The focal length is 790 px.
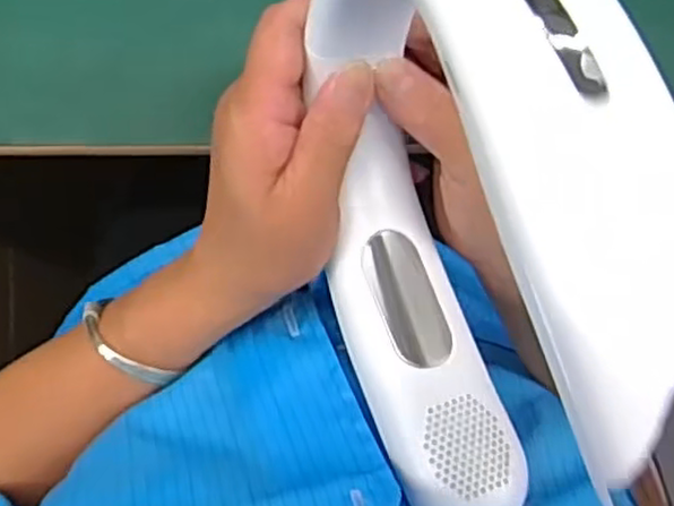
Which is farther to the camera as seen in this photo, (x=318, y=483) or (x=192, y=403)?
(x=192, y=403)

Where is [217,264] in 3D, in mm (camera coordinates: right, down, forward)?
(-49, 5, 330)

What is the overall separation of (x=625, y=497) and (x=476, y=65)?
0.343ft

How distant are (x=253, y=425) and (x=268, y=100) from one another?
0.449ft

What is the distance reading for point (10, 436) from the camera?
376mm

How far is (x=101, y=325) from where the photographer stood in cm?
36.5

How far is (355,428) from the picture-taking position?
325 mm

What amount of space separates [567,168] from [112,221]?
20.76 inches

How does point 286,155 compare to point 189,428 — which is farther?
point 189,428

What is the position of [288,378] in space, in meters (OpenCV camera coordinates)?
(-0.021, 0.056, 0.350)

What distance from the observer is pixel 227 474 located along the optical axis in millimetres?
314

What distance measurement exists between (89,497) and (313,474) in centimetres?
8.5

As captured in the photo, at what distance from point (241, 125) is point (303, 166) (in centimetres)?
2.8

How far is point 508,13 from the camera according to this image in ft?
0.607

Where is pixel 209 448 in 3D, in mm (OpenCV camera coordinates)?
(-53, 83, 331)

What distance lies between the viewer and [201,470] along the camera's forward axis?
31.6cm

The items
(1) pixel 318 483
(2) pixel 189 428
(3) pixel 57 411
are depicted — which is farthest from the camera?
(3) pixel 57 411

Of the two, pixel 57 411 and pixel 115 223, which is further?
pixel 115 223

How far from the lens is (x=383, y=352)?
31.8cm

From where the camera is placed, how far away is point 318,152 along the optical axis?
1.002ft

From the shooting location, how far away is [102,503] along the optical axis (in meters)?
0.292

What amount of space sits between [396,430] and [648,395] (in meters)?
0.154

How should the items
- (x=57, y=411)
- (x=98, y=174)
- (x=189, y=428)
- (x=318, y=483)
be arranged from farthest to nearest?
1. (x=98, y=174)
2. (x=57, y=411)
3. (x=189, y=428)
4. (x=318, y=483)
